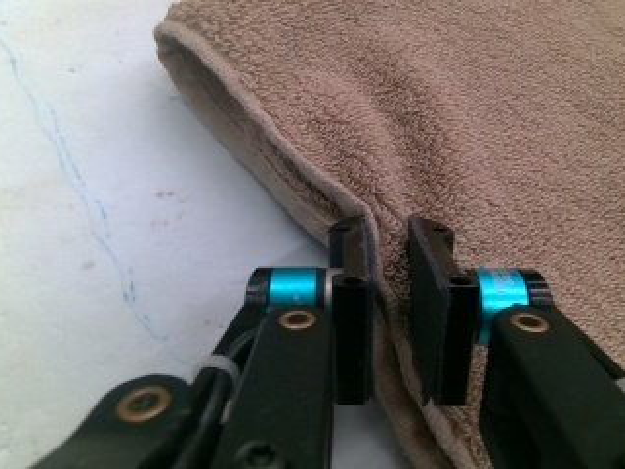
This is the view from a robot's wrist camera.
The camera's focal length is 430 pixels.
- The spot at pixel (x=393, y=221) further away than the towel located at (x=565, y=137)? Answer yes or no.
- no
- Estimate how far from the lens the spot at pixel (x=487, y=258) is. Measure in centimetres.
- Close to 9.6 centimetres.
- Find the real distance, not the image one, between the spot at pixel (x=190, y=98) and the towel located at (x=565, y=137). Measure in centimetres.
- Close to 10.8 centimetres.
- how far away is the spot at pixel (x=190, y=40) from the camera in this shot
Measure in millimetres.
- About 104 millimetres from the camera.
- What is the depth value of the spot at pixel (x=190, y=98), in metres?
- Approximately 0.119 metres.
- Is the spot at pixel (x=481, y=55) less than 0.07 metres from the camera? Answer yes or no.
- no
